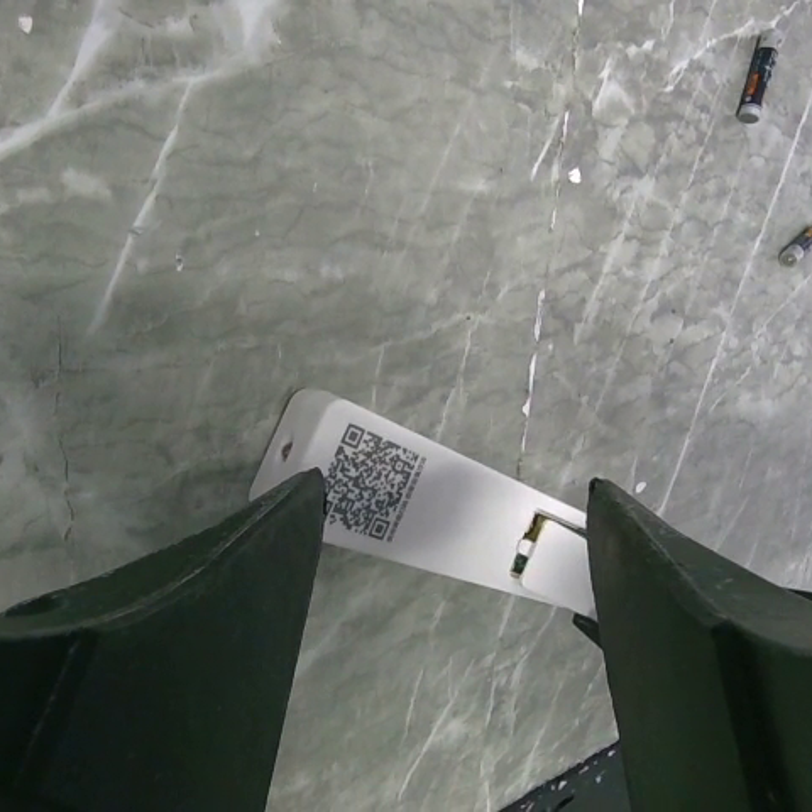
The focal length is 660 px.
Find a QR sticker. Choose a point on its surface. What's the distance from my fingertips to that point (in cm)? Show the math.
Where the fingertips would meet: at (455, 489), depth ≈ 14.9 cm
QR sticker: at (373, 474), depth ≈ 17.9 cm
Ahead = object depth − fingertip depth = 17.9 − 14.9 = 3.0 cm
Right of the fingertips ≈ -2.3 cm
Down from the fingertips ≈ 0.0 cm
Total distance = √(ahead² + right² + down²) = √(3.0² + (-2.3)² + 0.0²) = 3.8 cm
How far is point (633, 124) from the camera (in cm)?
25.4
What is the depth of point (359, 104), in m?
0.174
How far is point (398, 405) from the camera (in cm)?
20.0
